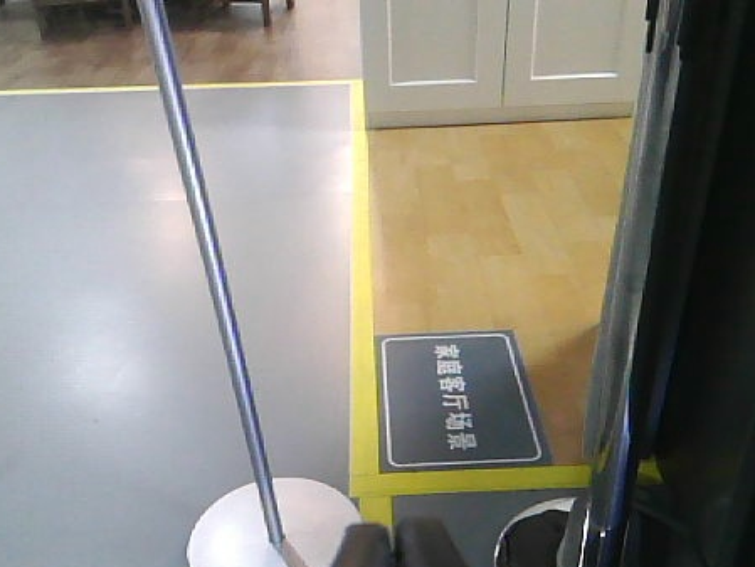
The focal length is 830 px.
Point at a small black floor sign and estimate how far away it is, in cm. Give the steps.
Location: (456, 399)
Endpoints: (381, 403), (533, 397)
Size in the image = √((533 − 381)² + (403 − 397)²) = 152 px
Actual size ≈ 29.8 cm
Distance from the camera = focal length × actual size / size in the image = 830 × 29.8 / 152 = 162.7 cm
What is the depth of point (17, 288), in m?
2.086
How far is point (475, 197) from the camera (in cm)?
241.8
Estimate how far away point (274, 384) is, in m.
1.707
